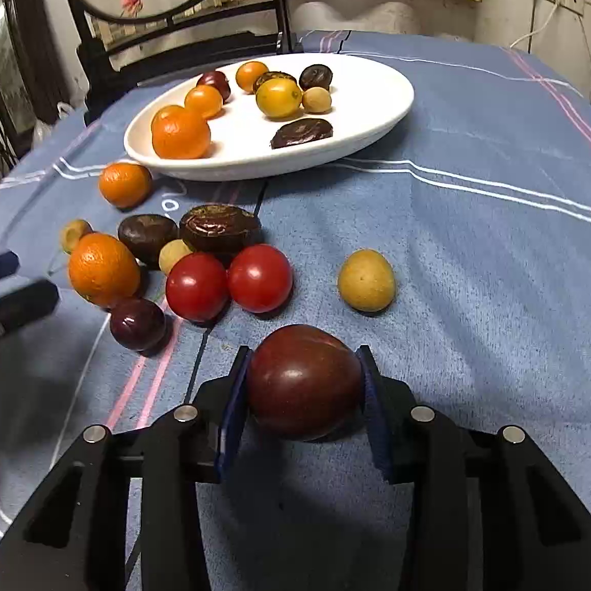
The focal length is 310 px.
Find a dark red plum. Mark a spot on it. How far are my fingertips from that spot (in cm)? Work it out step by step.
Where the fingertips would meet: pixel (307, 361), depth ≈ 12.9 cm
Dark red plum: pixel (304, 380), depth ≈ 9.1 cm
Forward = object depth - fingertip depth = 9.1 - 12.9 = -3.8 cm
Right of the fingertips ≈ -0.1 cm
Down from the fingertips ≈ -0.5 cm
Total distance = sqrt(forward^2 + right^2 + down^2) = sqrt((-3.8)^2 + (-0.1)^2 + (-0.5)^2) = 3.8 cm
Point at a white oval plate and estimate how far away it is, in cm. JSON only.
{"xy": [370, 127], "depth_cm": 17.0}
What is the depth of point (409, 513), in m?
0.085
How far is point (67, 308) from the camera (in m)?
0.161
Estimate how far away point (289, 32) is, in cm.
32.9
